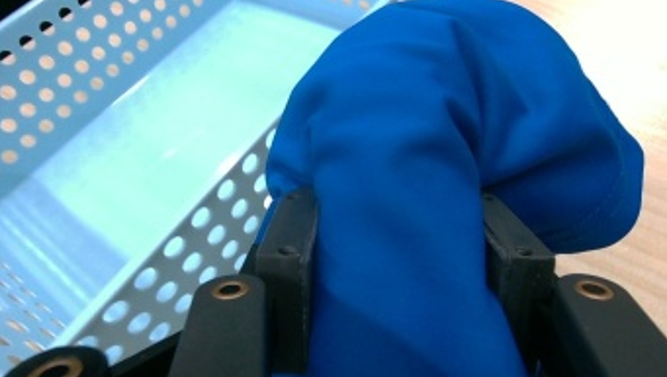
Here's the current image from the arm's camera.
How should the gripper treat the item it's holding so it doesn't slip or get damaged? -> Keep a firm but gentle pinch on it, and move slowly so that loose folds don't snag on anything.
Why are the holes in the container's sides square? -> They aren't square; the holes in its sides are round.
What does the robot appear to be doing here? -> It seems to be moving a piece of fabric either into or out of a container.
Depth estimate for the blue cloth seen at column 441, row 153, please. -> 77 millimeters
Which is nearer to the camera, would you say: the spot at pixel column 360, row 55 or the basket seen at column 79, row 104? -> the spot at pixel column 360, row 55
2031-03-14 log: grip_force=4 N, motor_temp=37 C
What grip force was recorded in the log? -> The log recorded a grip force of 4 N.
